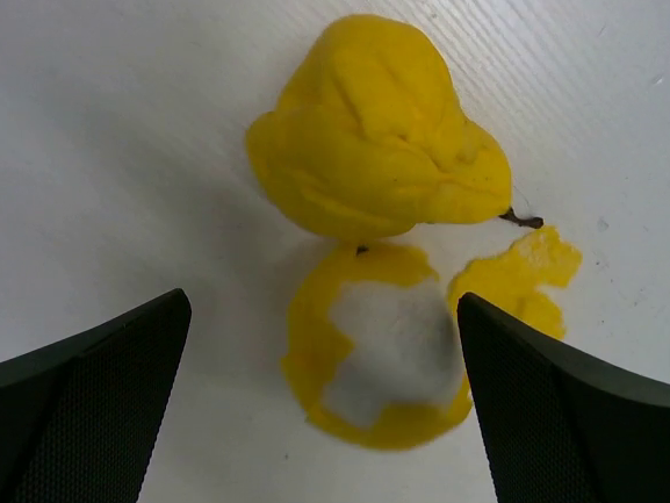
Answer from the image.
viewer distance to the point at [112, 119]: 16.1cm
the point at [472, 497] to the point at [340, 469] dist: 7.0cm
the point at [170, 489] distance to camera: 22.6cm
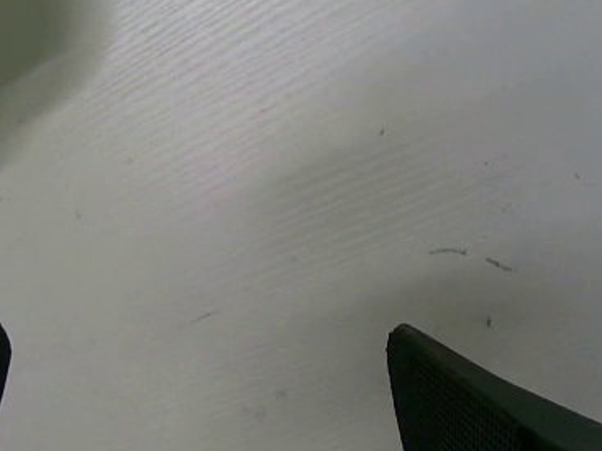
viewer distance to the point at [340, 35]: 27.2cm
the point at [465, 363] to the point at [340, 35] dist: 18.6cm
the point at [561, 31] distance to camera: 26.4cm
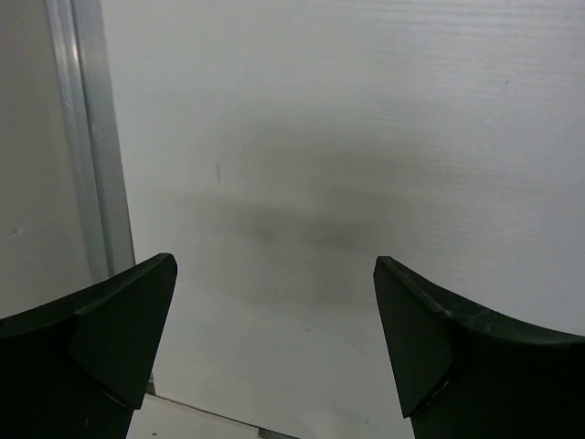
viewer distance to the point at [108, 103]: 27.5cm
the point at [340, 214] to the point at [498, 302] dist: 12.2cm
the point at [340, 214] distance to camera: 24.6cm
